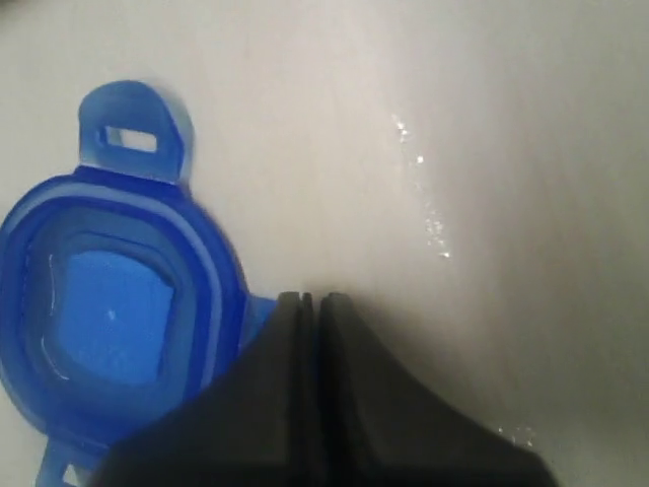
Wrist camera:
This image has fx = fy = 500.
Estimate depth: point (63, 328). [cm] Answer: 15.3 cm
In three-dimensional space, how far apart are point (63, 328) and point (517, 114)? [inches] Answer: 5.5 in
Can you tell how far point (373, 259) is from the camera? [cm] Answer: 11.7 cm
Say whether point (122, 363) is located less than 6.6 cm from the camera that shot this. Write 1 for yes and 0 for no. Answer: 0
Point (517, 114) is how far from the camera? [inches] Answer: 3.9 in
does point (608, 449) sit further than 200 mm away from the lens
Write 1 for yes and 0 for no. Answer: 0
